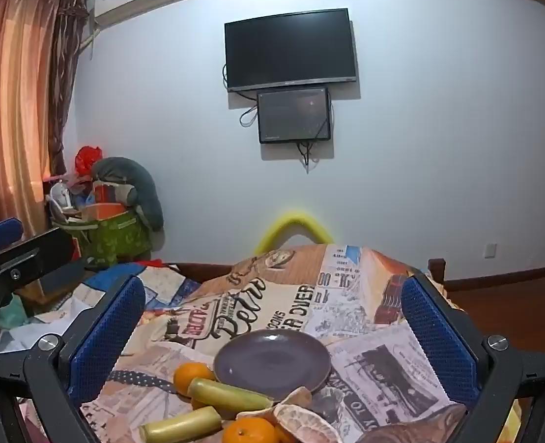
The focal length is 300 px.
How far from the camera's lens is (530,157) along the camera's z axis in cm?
136.0

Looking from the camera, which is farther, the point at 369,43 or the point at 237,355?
the point at 369,43

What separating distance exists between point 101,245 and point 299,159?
1.258 metres

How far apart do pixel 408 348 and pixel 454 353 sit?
19.59 inches

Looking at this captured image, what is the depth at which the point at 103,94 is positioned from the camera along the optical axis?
1850 millimetres

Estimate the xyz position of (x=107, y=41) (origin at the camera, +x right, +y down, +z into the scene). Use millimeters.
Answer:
(-1258, -1322, 1748)

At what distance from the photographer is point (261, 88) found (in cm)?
155.7

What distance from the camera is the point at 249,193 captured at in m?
1.793

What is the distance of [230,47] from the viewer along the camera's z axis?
152.0cm

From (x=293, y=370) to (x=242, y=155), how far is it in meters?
1.444

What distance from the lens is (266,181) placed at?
175.4 cm

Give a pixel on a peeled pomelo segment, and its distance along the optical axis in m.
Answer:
(311, 433), 0.297 m

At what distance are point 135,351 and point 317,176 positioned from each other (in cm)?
136.9

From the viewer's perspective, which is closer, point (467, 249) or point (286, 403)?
point (286, 403)

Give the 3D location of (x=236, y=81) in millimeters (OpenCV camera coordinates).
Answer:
(-205, -775, 1566)

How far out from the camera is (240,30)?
1482 millimetres

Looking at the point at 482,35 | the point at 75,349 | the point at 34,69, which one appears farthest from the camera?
the point at 34,69

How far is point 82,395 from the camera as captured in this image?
6.7cm

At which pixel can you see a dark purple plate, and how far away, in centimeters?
[272, 359], 49.7 centimeters
